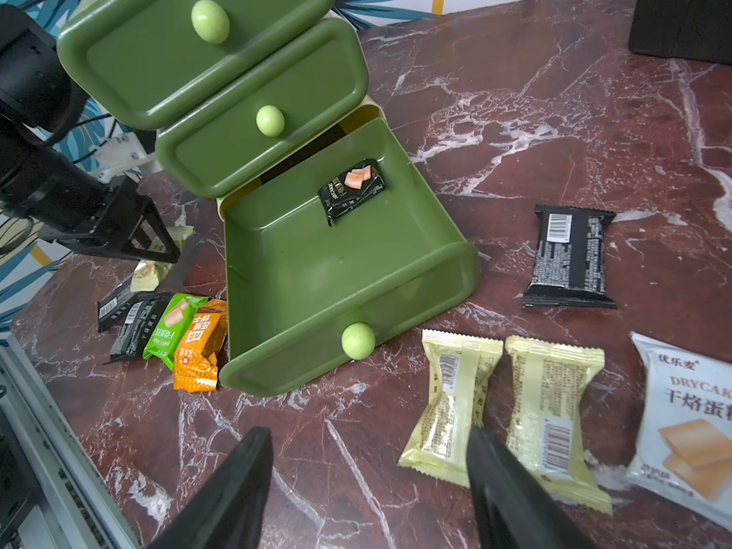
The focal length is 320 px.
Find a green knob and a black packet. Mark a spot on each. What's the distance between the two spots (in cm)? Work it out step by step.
Green knob: pixel (209, 16), depth ~ 21.4 cm
Black packet: pixel (568, 274), depth ~ 22.3 cm
Difference in the image plane ~ 29.6 cm
Depth difference = 22.3 - 21.4 = 0.9 cm
Total distance = sqrt(difference in the image plane**2 + depth difference**2) = sqrt(29.6**2 + 0.9**2) = 29.6 cm
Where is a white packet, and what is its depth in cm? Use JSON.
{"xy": [694, 463], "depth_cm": 15.5}
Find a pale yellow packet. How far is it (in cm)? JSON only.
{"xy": [461, 356], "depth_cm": 21.4}
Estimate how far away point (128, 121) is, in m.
0.25
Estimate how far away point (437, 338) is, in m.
0.23
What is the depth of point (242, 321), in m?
0.28
